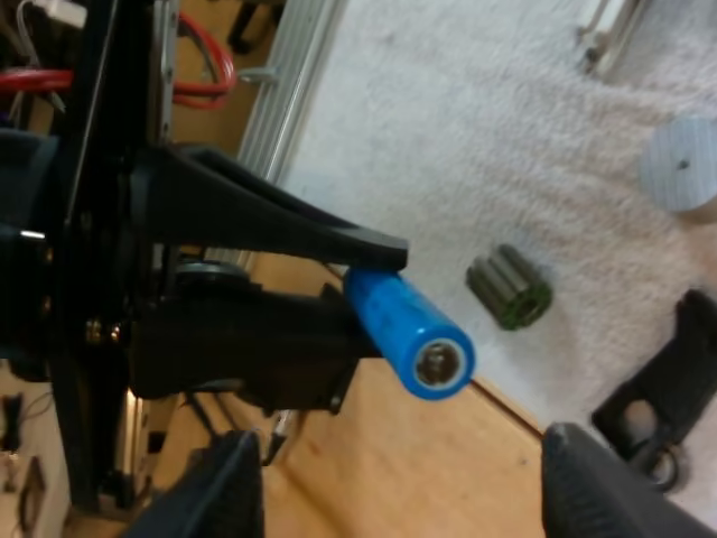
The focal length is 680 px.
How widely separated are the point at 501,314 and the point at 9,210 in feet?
0.979

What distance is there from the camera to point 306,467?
59.8 cm

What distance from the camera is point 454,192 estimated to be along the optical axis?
50.5 centimetres

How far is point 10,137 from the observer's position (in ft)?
0.595

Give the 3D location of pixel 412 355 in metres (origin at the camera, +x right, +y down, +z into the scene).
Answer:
(0.010, 0.017, 0.151)

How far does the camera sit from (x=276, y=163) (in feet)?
2.258

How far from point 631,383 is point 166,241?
10.75 inches

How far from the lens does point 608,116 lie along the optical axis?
1.358ft

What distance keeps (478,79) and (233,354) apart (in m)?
0.374

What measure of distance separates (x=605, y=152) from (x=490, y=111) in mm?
104

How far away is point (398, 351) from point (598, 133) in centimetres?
31.2

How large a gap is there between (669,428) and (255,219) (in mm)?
262

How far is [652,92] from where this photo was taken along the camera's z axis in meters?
0.394

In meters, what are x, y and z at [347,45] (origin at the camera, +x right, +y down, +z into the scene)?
(-0.018, -0.218, 0.637)

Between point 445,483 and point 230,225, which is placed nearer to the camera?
point 230,225

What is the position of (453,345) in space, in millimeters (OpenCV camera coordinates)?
(19, 15, 151)

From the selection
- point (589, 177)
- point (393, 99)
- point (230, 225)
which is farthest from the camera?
point (393, 99)

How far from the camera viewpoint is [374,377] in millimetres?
547

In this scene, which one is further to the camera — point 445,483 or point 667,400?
point 445,483

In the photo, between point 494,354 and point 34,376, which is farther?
point 494,354

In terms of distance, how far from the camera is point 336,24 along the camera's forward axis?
2.138 feet

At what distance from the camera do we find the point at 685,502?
1.146 feet

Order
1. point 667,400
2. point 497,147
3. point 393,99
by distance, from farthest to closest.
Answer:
1. point 393,99
2. point 497,147
3. point 667,400
